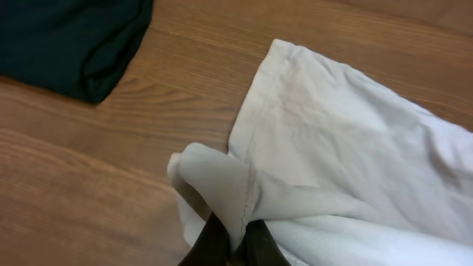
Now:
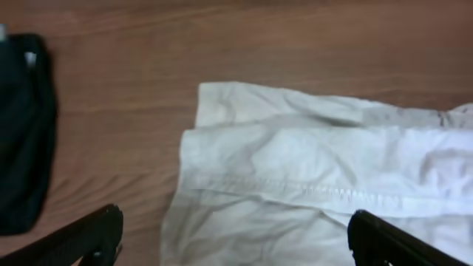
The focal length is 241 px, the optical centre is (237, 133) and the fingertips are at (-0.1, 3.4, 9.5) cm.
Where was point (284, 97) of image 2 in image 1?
[345, 71]
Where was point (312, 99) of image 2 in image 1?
[371, 80]
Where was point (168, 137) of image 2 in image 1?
[231, 74]
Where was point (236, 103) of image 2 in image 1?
[302, 62]
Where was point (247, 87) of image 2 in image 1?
[314, 54]
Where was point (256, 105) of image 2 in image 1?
[318, 70]
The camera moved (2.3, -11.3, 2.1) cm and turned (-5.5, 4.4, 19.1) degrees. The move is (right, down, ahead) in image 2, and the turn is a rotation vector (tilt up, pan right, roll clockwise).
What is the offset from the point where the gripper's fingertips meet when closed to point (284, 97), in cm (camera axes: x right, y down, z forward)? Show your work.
Match in image 1: (345, 71)
Lens distortion: small
Corrected for the turn = (345, 71) rotated by (5.5, -4.4, -19.1) degrees = (297, 18)
Shift in y = 18 - 97 = -79 px
Pixels from centre = 18 - 133 = -115 px
Depth = (focal length * move down - pixels from centre * move ahead) / shift = (241 * (-11.3) - (-115) * 2.1) / (-79) = (-2723.3 - (-241.5)) / (-79) = -2481.8 / (-79) = 31.4 cm
Right of the camera = (x - centre x) * depth / focal length = (284 - 237) * 31.4 / 241 = 6.1 cm
Down from the camera = (y - centre y) * depth / focal length = (97 - 133) * 31.4 / 241 = -4.7 cm
Offset = (right, down, depth) - fingertips = (6.1, -4.7, 31.4) - (-0.1, 3.4, 9.5) = (6.2, -8.1, 21.9) cm
Would the fingertips close on that exact spot? no
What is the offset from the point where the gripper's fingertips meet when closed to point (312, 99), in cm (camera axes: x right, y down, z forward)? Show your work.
Match in image 1: (371, 80)
Lens distortion: small
Corrected for the turn = (371, 80) rotated by (5.5, -4.4, -19.1) degrees = (324, 20)
Shift in y = 20 - 99 = -79 px
Pixels from centre = 20 - 133 = -113 px
Depth = (focal length * move down - pixels from centre * move ahead) / shift = (241 * (-11.3) - (-113) * 2.1) / (-79) = (-2723.3 - (-237.3)) / (-79) = -2486 / (-79) = 31.5 cm
Right of the camera = (x - centre x) * depth / focal length = (312 - 237) * 31.5 / 241 = 9.8 cm
Down from the camera = (y - centre y) * depth / focal length = (99 - 133) * 31.5 / 241 = -4.4 cm
Offset = (right, down, depth) - fingertips = (9.8, -4.4, 31.5) - (-0.1, 3.4, 9.5) = (9.9, -7.8, 22.0) cm
Would the fingertips close on that exact spot? no
